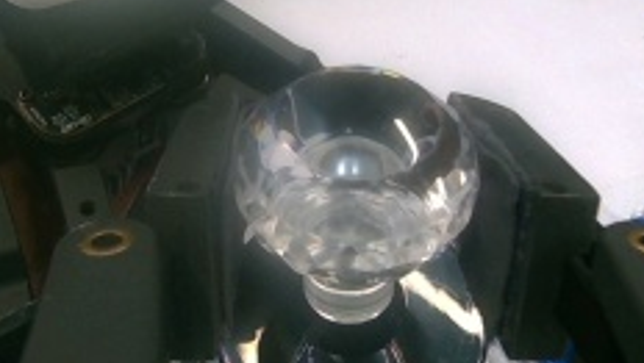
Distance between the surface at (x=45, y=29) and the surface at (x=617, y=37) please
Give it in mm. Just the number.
396
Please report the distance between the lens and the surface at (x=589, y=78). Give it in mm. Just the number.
370
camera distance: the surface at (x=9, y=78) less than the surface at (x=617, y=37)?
Yes
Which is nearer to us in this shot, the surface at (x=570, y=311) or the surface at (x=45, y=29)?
surface at (x=570, y=311)
